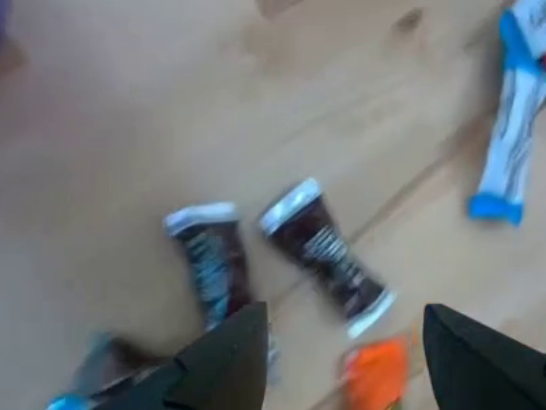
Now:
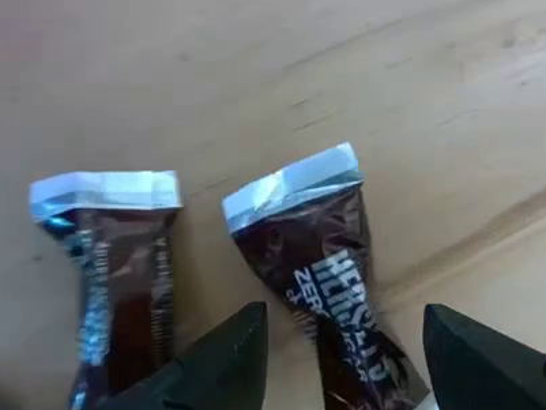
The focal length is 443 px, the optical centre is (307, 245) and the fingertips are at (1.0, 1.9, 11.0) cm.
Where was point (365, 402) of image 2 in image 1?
[353, 299]
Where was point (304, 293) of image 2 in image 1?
[310, 252]
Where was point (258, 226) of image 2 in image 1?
[281, 227]
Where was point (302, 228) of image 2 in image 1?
[302, 222]
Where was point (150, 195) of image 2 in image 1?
[224, 214]
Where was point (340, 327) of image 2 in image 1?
[333, 263]
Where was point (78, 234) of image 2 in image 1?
[196, 237]
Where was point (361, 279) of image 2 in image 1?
[337, 237]
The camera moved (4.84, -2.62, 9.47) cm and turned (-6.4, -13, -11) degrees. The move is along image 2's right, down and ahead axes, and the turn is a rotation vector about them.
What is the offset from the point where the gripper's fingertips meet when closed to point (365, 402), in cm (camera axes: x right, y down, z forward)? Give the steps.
In image 1: (353, 299)
Lens distortion: small
Without the rotation = (353, 299) rotated by (6.4, 13, 11) degrees = (450, 269)
Disparity in y = 269 − 402 = -133 px
Pixels from centre = 269 − 245 = 24 px
Depth = (focal length × move down − pixels from centre × move ahead) / disparity = (443 × (-2.62) − 24 × 9.47) / (-133) = (-1160.66 − 227.28) / (-133) = -1387.94 / (-133) = 10.4 cm
Right of the camera = (x − centre x) × depth / focal length = (365 − 307) × 10.4 / 443 = 1.4 cm
Down from the camera = (y − centre y) × depth / focal length = (402 − 245) × 10.4 / 443 = 3.7 cm
Offset = (right, down, depth) − fingertips = (1.4, 3.7, 10.4) − (1.0, 1.9, 11.0) = (0.4, 1.8, -0.6) cm
If I closed now, would that point be between the fingertips? maybe
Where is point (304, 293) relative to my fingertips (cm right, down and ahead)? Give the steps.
In image 1: (310, 252)
Lens distortion: small
Without the rotation = (310, 252) rotated by (6.4, 13, 11) degrees = (416, 212)
Disparity in x = 416 − 304 = 112 px
Pixels from centre = 416 − 307 = 109 px
Depth = (focal length × move right − pixels from centre × move ahead) / disparity = (443 × 4.84 − 109 × 9.47) / 112 = (2144.12 − 1032.23) / 112 = 1111.89 / 112 = 9.9 cm
Right of the camera = (x − centre x) × depth / focal length = (304 − 307) × 9.9 / 443 = -0.1 cm
Down from the camera = (y − centre y) × depth / focal length = (293 − 245) × 9.9 / 443 = 1.1 cm
Offset = (right, down, depth) − fingertips = (-0.1, 1.1, 9.9) − (1.0, 1.9, 11.0) = (-1.1, -0.8, -1.1) cm
If I closed now, would that point be between the fingertips? maybe
